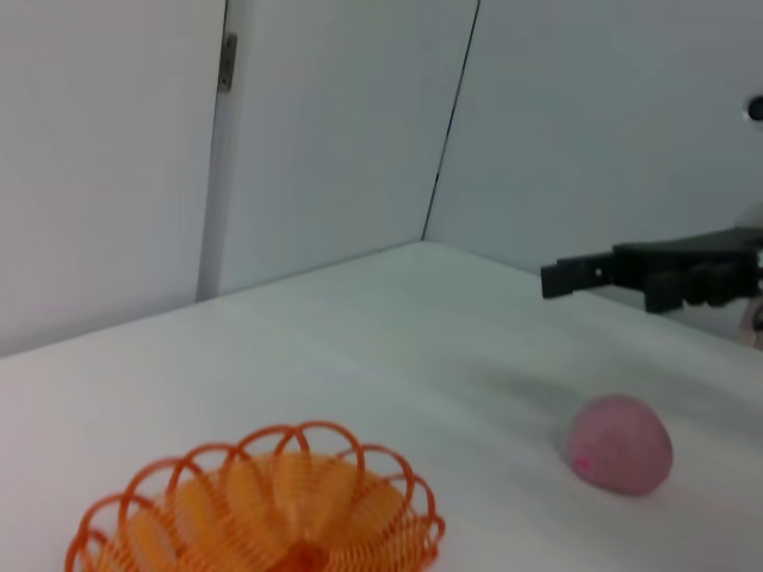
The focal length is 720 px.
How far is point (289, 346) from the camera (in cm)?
58.9
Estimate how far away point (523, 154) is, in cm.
90.2
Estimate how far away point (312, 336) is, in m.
0.616
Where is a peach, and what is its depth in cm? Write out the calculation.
Location: (620, 445)
Opposite edges: (602, 488), (641, 400)
Apparent span = √((641 − 602)² + (488 − 400)²) = 96 px
Real span ≈ 6.2 cm
Depth = focal length × real span ÷ apparent span = 720 × 6.2 ÷ 96 = 46.5 cm
